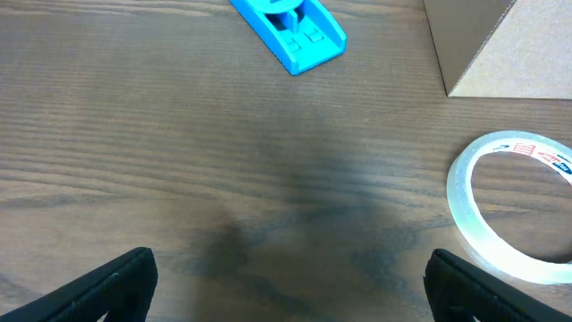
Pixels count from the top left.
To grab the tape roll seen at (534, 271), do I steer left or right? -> right
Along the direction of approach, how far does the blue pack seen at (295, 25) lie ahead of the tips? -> 19.2 centimeters
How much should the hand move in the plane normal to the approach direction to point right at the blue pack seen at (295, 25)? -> right: 0.6 centimeters, up: 6.8 centimeters
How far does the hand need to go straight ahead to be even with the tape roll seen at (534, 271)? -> 4.2 centimeters
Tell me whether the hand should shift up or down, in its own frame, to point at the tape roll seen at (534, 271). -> down
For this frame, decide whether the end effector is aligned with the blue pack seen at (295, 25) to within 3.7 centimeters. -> nope
